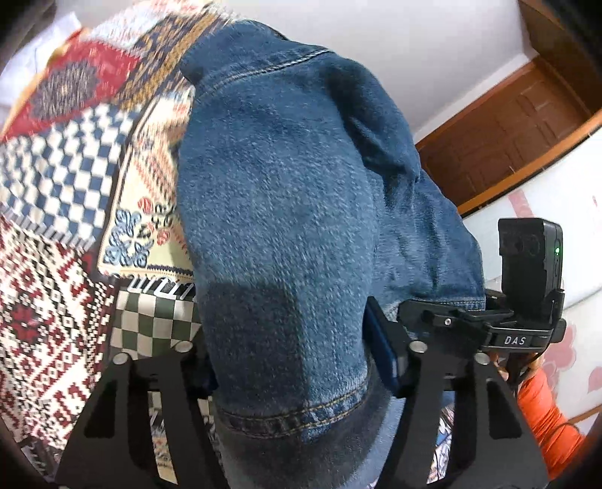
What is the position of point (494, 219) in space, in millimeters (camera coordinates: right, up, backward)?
(1064, 129, -942)

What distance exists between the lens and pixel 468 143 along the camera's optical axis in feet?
4.804

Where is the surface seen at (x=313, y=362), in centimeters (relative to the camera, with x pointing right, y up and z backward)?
(0.4, -3.8, -6.7)

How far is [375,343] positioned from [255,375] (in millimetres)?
48

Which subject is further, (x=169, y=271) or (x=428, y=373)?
(x=169, y=271)

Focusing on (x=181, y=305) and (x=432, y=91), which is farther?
(x=432, y=91)

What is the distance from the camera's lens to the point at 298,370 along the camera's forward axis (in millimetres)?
65

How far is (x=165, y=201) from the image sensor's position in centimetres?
14.7

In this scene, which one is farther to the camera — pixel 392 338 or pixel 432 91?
pixel 432 91

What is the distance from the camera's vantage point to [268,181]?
0.075 m

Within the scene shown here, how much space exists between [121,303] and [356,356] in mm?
137

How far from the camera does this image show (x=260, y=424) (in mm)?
61

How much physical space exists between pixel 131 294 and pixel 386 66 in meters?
1.742

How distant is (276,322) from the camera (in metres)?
0.067

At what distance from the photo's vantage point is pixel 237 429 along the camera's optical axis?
6.2 cm

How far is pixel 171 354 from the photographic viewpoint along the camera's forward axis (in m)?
0.067
